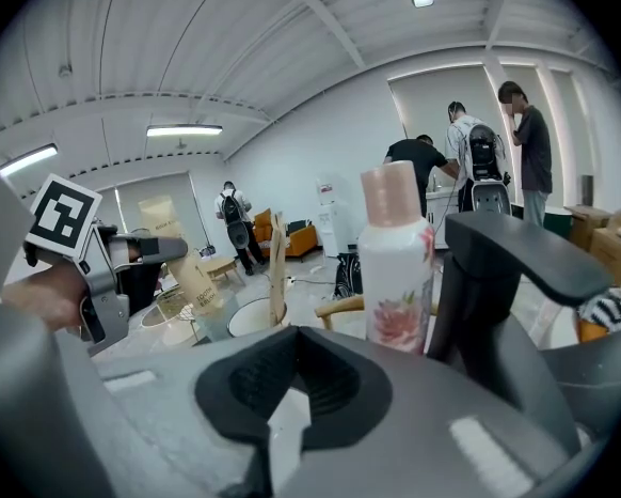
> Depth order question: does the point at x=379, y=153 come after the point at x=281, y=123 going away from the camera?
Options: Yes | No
No
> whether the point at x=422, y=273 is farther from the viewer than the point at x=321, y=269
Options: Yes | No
No
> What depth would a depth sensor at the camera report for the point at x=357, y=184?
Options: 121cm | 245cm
245cm
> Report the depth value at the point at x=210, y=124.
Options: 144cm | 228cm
228cm
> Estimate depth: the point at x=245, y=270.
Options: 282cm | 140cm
282cm
